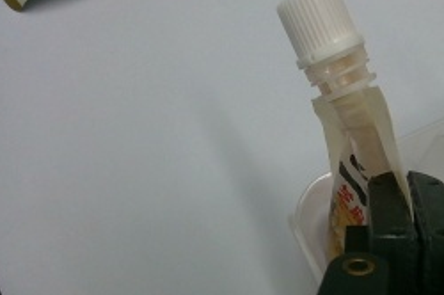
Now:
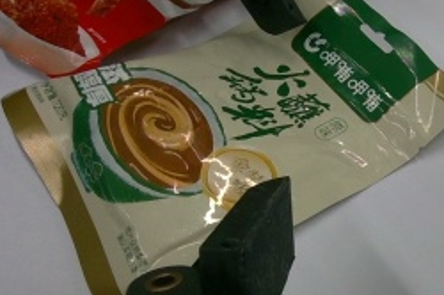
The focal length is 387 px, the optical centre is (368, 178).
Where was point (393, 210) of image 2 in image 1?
out of view
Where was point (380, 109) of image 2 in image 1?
out of view
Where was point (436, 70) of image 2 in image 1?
out of view
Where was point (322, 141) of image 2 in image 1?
out of view
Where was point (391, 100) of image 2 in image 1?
out of view
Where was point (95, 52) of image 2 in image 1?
out of view
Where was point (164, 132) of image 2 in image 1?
out of view
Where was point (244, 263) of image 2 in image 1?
on the gripper
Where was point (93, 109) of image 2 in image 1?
out of view
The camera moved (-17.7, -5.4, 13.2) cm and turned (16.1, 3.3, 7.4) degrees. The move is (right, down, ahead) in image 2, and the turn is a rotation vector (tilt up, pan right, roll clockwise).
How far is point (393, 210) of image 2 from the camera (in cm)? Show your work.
In image 1: out of view, so can't triangulate
Depth by eye: about 16.8 cm
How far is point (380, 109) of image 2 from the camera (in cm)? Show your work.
In image 1: out of view, so can't triangulate
Depth by eye: about 19.5 cm
